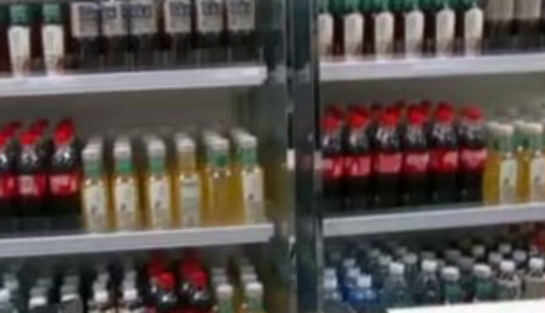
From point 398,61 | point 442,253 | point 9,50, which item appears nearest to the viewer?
point 9,50

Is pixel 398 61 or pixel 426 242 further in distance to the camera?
pixel 426 242

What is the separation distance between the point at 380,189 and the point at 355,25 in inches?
15.22

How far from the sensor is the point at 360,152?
1.429 metres

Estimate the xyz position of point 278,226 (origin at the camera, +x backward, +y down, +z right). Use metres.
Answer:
(-1.330, 0.157, 0.008)

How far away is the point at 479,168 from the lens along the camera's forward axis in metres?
1.505

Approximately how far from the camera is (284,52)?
1255 mm

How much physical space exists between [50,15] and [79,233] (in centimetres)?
48.8

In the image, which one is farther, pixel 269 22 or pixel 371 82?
pixel 371 82

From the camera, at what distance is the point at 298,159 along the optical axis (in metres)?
1.276

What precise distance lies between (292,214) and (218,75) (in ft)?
1.140

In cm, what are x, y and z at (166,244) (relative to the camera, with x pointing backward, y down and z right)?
(-129.7, 19.7, -24.0)

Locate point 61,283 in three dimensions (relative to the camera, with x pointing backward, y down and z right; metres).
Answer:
(-1.404, 0.320, -0.529)

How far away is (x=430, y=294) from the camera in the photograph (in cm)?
147.3

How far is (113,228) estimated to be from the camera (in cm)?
129.9

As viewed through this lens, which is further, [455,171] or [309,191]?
[455,171]

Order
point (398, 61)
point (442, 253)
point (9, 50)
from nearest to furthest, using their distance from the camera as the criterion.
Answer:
1. point (9, 50)
2. point (398, 61)
3. point (442, 253)

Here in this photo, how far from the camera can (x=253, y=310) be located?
137.9cm

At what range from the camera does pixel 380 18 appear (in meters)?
1.426

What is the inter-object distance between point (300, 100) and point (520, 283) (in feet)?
2.387

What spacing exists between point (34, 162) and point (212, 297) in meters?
0.527

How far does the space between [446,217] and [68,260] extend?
3.087 feet

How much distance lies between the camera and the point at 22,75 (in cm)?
123.6
